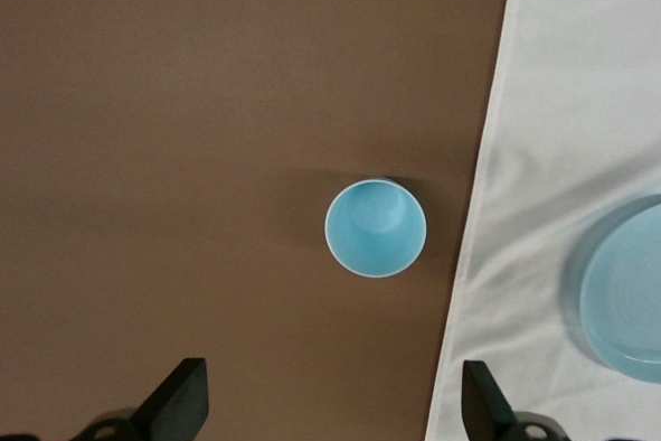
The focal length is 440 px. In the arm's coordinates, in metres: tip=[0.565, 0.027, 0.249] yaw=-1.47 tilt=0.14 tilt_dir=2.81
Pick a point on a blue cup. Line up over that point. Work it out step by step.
Blue cup: at (376, 226)
Where the gripper would land: (365, 230)
Error right in the picture: about 0.009 m
Error up in the picture: about 0.003 m
Picture right, in the arm's axes = (cos(yaw), sin(yaw)) = (cos(-1.47), sin(-1.47)) = (0.101, -0.995)
Picture up, in the arm's axes = (-sin(yaw), cos(yaw)) = (0.995, 0.101)
Move = error right * picture right + error up * picture up = 0.009 * (0.101, -0.995) + 0.003 * (0.995, 0.101) = (0.004, -0.009) m
Goal = tip + move = (0.565, 0.027) + (0.004, -0.009) = (0.569, 0.018) m
Length of the move = sqrt(0.004^2 + (-0.009)^2) = 0.010 m
Lined up before moving (within 0.02 m)? 0.010 < 0.02, so yes
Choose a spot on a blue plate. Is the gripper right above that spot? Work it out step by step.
Blue plate: at (647, 300)
Where the gripper would land: (365, 230)
Error right in the picture: about 0.271 m
Error up in the picture: about -0.072 m
Picture right, in the arm's axes = (cos(yaw), sin(yaw)) = (cos(-1.47), sin(-1.47)) = (0.101, -0.995)
Picture up, in the arm's axes = (-sin(yaw), cos(yaw)) = (0.995, 0.101)
Move = error right * picture right + error up * picture up = 0.271 * (0.101, -0.995) + (-0.072) * (0.995, 0.101) = (-0.044, -0.277) m
Goal = tip + move = (0.565, 0.027) + (-0.044, -0.277) = (0.521, -0.250) m
Length of the move = sqrt((-0.044)^2 + (-0.277)^2) = 0.280 m
Lined up (within 0.02 m)? 0.280 >= 0.02, so no
